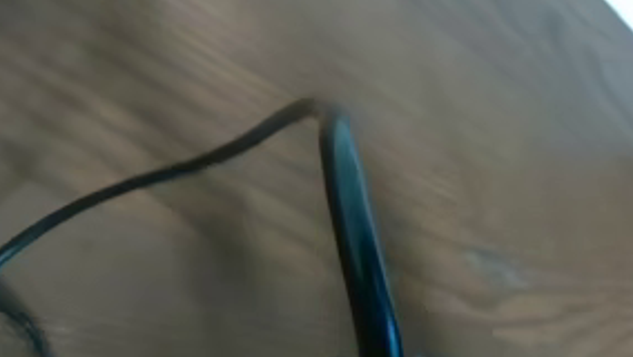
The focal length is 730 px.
Between the spot at column 288, row 155 and the spot at column 437, row 302, the lens is nearest to the spot at column 288, row 155.
As far as I can tell, the spot at column 333, row 304 is 0.409 m from the camera.
The estimated depth of the spot at column 462, row 291 from the camera is 0.492 m.
The straight-line distance between the spot at column 288, row 155 and the spot at column 333, row 304 is 0.087 m.
From the camera's viewpoint, the farther of the spot at column 536, row 297 and the spot at column 364, row 141 is the spot at column 536, row 297.
The Euclidean distance from the spot at column 364, row 141 to the spot at column 270, row 271 measures 0.103 m.
Relative to the camera, the spot at column 270, row 271 sits at a depth of 0.382 m.
